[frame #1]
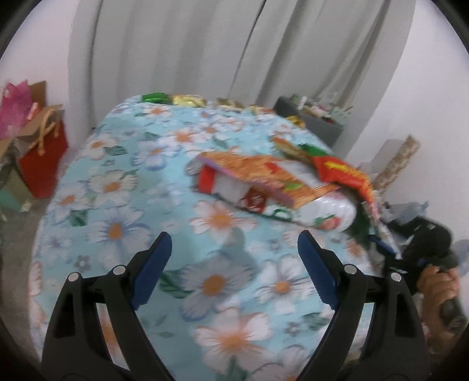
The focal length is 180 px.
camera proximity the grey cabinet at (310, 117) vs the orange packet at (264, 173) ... the orange packet
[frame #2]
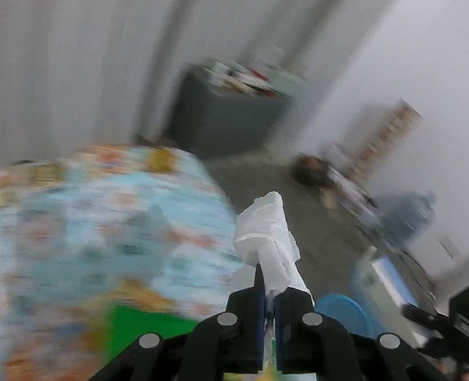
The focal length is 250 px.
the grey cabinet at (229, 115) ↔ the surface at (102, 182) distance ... 874 millimetres
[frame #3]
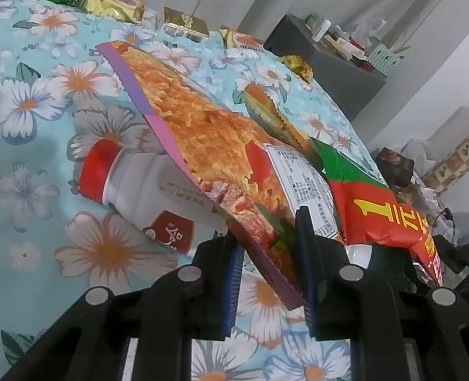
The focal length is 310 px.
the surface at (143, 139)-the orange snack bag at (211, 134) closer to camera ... the orange snack bag at (211, 134)
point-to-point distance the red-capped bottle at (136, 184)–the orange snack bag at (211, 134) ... 75 millimetres
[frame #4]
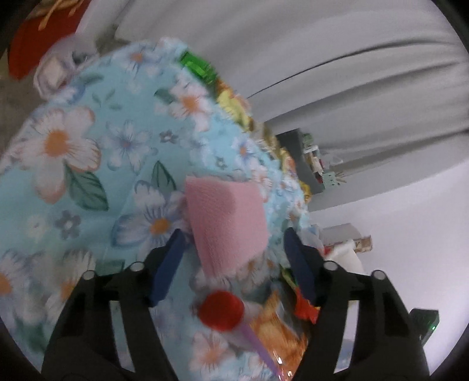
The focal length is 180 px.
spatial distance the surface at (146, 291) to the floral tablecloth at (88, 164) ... 96 millimetres
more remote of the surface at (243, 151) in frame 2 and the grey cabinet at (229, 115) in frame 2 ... the surface at (243, 151) in frame 2
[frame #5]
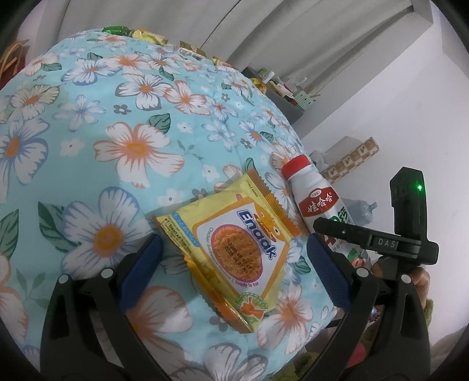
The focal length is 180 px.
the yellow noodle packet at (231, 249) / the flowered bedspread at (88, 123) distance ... 141 millimetres
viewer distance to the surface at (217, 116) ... 219 millimetres
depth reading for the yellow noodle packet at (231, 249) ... 107 millimetres
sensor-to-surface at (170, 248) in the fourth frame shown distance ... 91 millimetres
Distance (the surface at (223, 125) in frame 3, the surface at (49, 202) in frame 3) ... 123 millimetres
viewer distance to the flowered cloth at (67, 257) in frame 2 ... 246 millimetres
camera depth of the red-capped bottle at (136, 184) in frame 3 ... 171 millimetres
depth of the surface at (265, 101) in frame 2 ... 1187 millimetres
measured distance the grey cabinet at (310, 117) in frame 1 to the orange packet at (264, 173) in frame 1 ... 1152 millimetres
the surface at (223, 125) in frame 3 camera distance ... 124 millimetres
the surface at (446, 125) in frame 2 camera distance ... 1135 millimetres
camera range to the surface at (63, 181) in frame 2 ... 312 millimetres
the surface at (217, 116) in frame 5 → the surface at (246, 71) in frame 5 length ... 1159 millimetres
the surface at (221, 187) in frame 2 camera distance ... 1205 millimetres
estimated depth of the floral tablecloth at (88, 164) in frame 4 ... 94 millimetres
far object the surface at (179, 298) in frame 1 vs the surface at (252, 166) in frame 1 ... the surface at (252, 166) in frame 1
